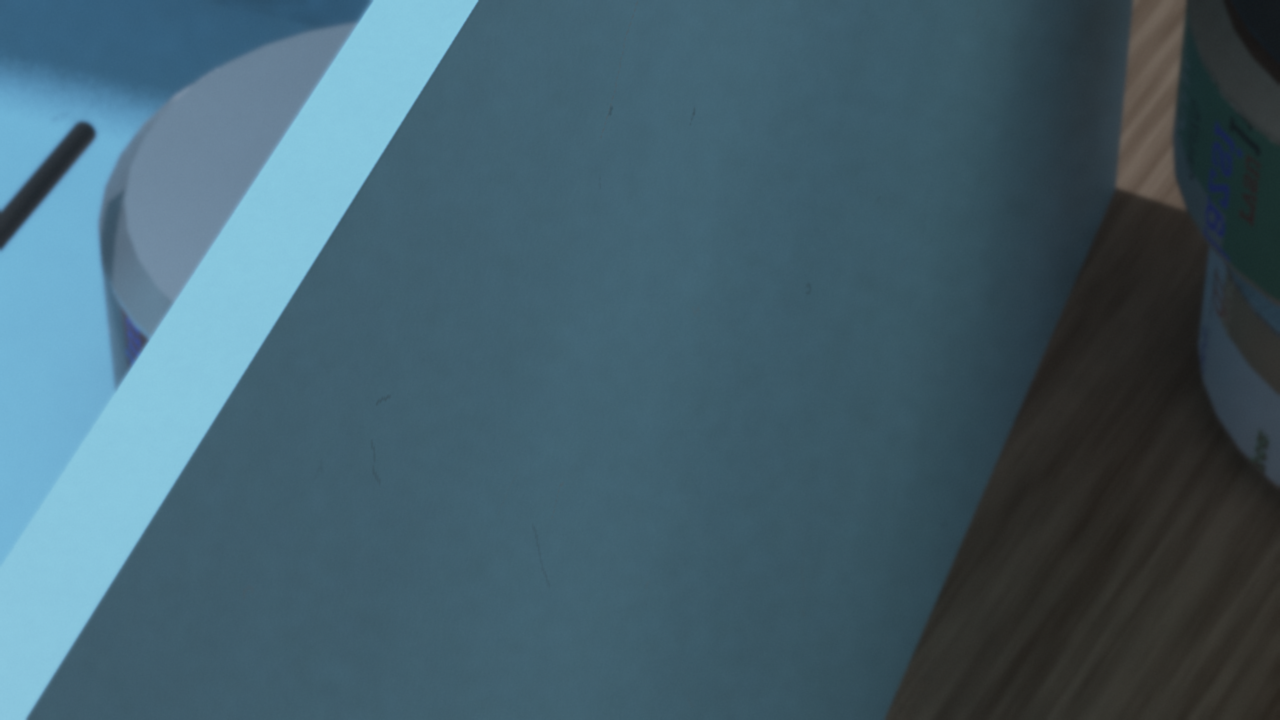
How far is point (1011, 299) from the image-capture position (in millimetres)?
618

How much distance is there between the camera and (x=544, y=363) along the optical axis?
15.76 inches

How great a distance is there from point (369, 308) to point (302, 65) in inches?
11.71

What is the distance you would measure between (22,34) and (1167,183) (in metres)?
0.182

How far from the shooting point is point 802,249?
48.8cm

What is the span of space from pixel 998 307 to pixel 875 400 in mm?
69

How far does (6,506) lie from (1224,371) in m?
0.173

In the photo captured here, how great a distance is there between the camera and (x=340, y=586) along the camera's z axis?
0.358 metres

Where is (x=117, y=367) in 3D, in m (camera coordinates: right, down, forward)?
(-0.073, 0.001, 0.626)

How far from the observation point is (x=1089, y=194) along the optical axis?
0.660m

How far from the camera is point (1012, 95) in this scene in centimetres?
58.4

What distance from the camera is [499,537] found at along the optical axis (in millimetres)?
399

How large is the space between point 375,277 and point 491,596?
0.197ft

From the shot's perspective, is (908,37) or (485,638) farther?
(908,37)

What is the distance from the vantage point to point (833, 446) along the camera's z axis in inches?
20.76

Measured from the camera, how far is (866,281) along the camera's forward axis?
1.718 ft

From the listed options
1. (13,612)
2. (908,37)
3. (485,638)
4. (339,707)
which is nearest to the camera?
(13,612)

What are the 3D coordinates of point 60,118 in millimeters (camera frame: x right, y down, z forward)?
(-90, -37, 689)

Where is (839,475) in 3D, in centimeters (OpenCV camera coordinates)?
(2.4, 1.4, 53.4)

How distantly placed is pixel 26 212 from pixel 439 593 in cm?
22.7

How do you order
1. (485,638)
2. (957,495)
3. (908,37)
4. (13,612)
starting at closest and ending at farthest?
1. (13,612)
2. (485,638)
3. (908,37)
4. (957,495)

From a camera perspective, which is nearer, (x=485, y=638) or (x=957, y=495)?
(x=485, y=638)

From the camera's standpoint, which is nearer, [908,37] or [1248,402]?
[908,37]
